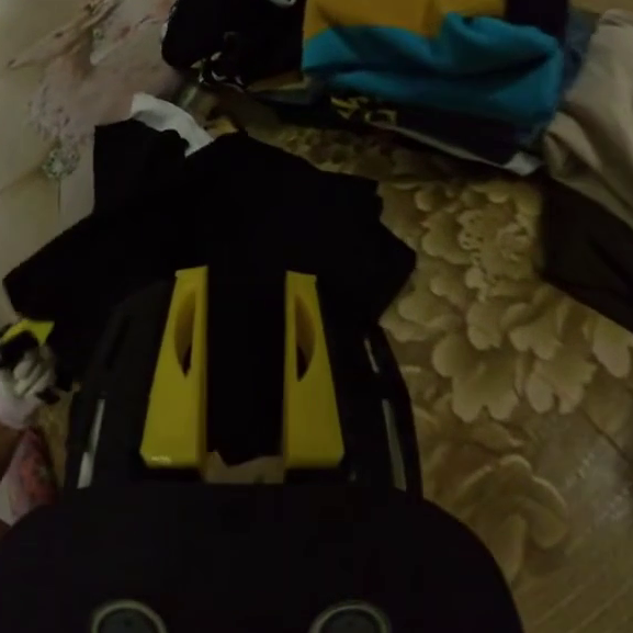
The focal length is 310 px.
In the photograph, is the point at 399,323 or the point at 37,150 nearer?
the point at 399,323

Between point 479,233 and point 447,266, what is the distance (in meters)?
0.062

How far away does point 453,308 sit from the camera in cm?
37.6

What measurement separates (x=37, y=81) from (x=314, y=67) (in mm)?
859

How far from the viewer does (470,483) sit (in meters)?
0.313

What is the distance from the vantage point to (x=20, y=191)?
597mm

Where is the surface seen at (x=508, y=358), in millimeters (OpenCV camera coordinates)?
(224, 51, 330)

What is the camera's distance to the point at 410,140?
448 mm

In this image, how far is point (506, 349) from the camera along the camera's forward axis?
333 mm

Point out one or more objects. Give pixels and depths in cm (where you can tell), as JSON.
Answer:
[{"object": "floral bedspread", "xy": [511, 386], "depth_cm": 32.1}, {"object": "black long sleeve", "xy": [237, 222]}]

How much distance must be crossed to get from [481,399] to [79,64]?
1.147 m

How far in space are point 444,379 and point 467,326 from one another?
0.223ft

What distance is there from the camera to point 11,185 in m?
0.568

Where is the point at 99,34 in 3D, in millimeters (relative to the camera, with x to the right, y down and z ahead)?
(-553, -775, 470)

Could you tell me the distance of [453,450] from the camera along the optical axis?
33.5 cm

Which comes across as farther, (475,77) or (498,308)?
(498,308)

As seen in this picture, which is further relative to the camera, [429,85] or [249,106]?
[249,106]

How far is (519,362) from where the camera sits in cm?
32.2
